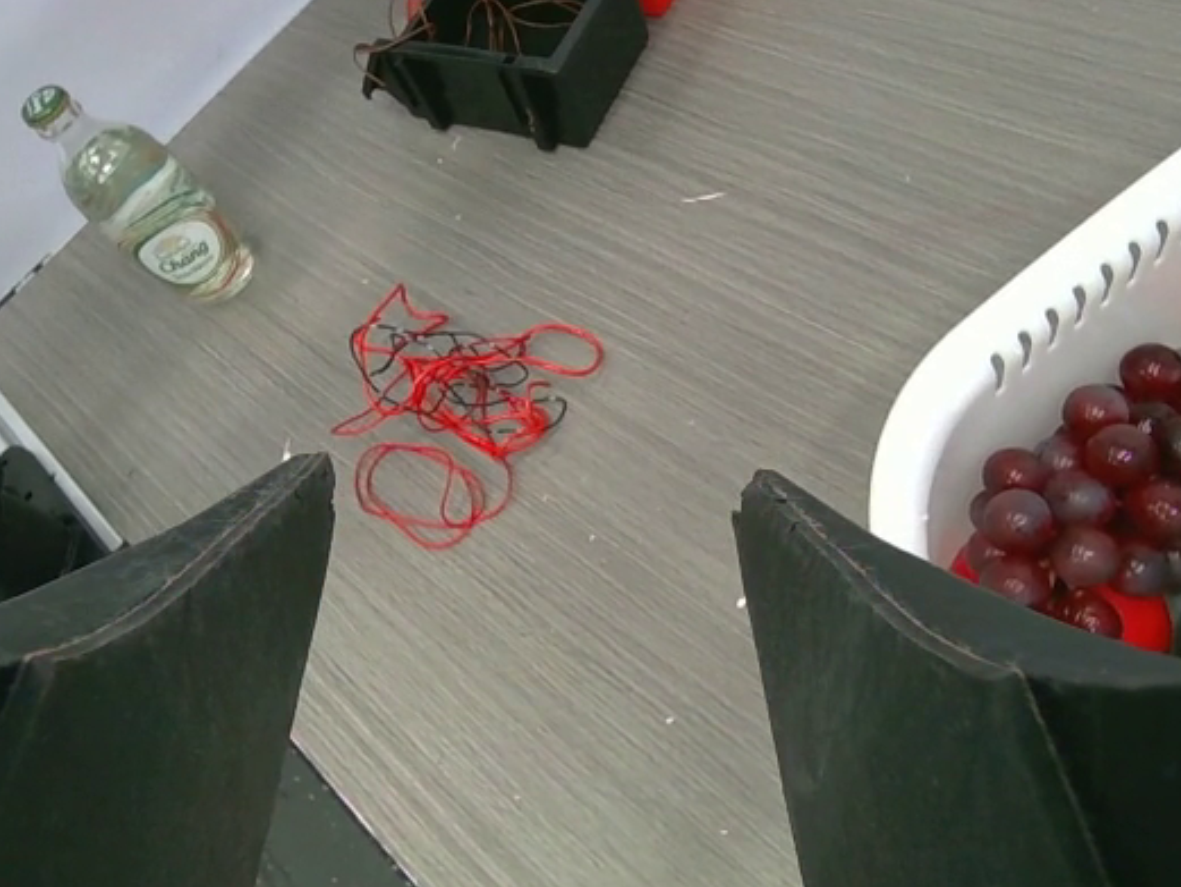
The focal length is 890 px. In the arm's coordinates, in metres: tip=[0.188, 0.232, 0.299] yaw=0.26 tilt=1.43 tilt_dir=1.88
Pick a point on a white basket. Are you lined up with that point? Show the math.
White basket: at (1166, 266)
Where the gripper would land, going straight down: (748, 749)
Offset right in the image ≈ 0.170 m
Offset up in the image ≈ 0.126 m
Image right, in the arm's axes = (cos(yaw), sin(yaw)) = (cos(0.26), sin(0.26)) = (0.966, 0.257)
Image up, in the arm's axes = (-sin(yaw), cos(yaw)) = (-0.257, 0.966)
Move = offset right · image right + offset up · image up = 0.170 · (0.966, 0.257) + 0.126 · (-0.257, 0.966) = (0.132, 0.165) m
Goal = tip + move = (0.188, 0.232) + (0.132, 0.165) = (0.320, 0.397) m
Distance to move = √(0.132² + 0.165²) = 0.211 m
Lined up (within 0.02 m)? 0.211 ≥ 0.02, so no
